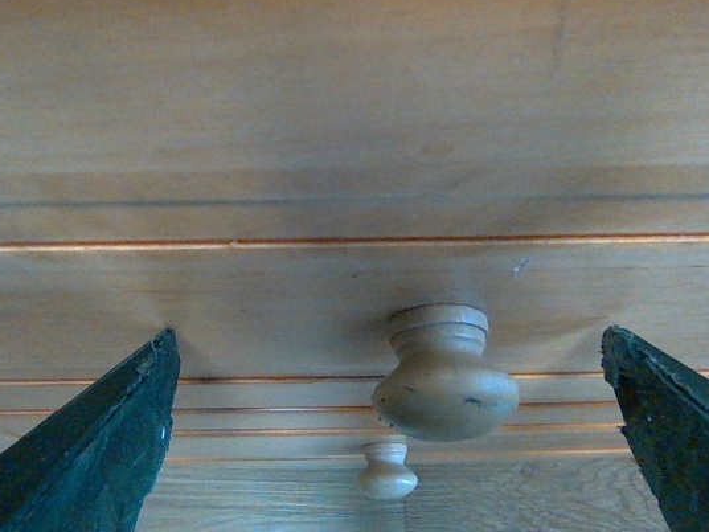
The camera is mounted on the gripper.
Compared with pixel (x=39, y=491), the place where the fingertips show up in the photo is higher.
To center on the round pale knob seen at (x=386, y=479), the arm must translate right.
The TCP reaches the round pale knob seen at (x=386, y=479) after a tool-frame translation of 0.011 m to the right, 0.128 m down and 0.056 m forward.
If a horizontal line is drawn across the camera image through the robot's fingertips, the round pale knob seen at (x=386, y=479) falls below it.
